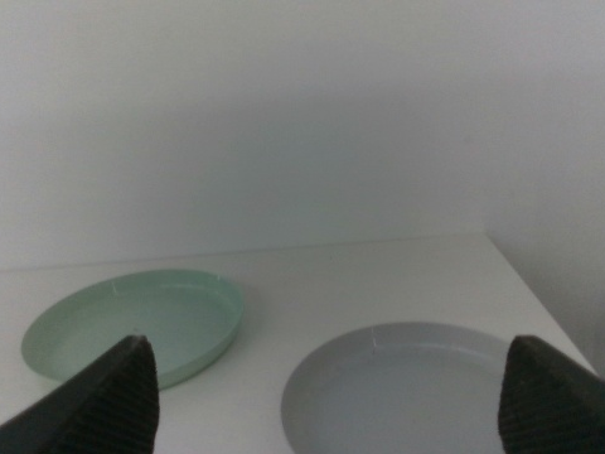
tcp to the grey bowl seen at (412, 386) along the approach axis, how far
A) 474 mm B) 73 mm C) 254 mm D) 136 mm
C) 254 mm
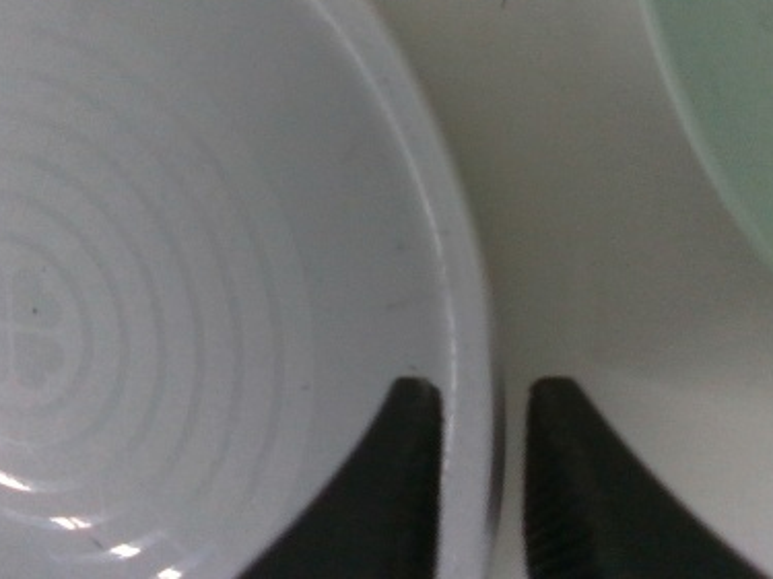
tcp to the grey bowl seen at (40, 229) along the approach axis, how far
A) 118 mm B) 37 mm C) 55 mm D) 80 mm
B) 37 mm
